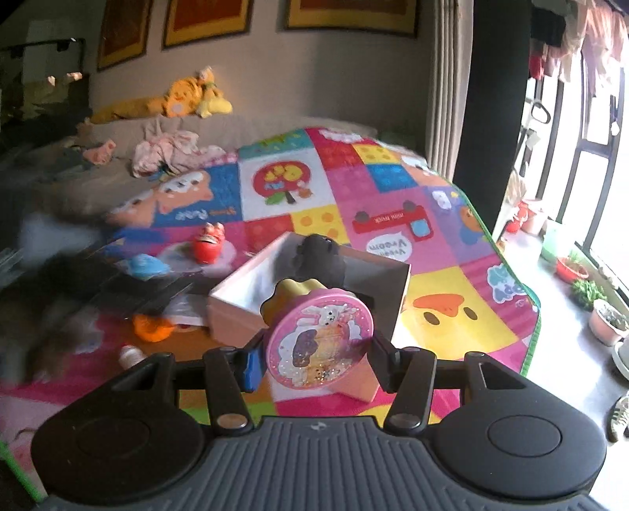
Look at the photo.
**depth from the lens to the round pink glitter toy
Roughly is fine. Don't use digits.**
Twelve centimetres

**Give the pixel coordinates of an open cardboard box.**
(236, 311)

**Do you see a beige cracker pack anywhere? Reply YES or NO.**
NO

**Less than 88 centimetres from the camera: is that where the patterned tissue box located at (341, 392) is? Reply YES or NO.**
Not in frame

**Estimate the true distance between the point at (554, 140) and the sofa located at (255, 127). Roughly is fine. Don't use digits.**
Three hundred thirty-four centimetres

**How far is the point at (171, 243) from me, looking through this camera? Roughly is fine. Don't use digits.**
Fifty-two centimetres

